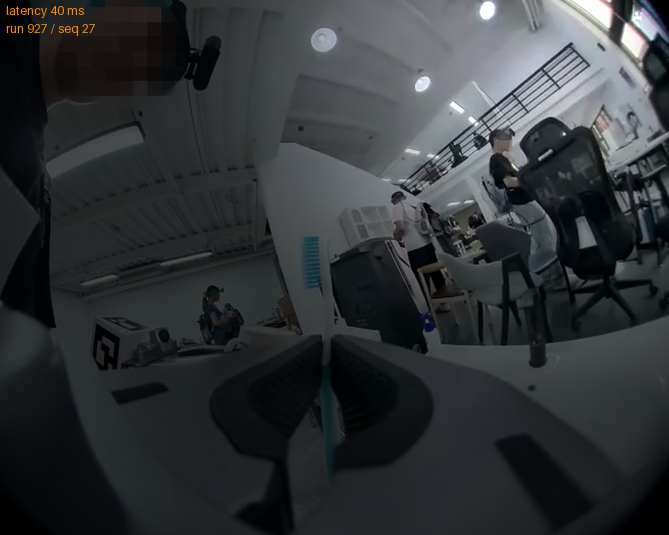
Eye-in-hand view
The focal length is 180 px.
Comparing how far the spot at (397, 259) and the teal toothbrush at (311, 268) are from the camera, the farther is the spot at (397, 259).
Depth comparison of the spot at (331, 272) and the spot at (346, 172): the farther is the spot at (346, 172).
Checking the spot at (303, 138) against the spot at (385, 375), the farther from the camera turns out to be the spot at (303, 138).
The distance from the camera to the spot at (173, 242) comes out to 9.3 ft.
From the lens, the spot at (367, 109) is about 14.1 ft away.
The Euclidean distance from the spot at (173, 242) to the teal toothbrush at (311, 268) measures 14.1 ft.
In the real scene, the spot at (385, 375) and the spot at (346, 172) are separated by 12.5 ft, point to point.
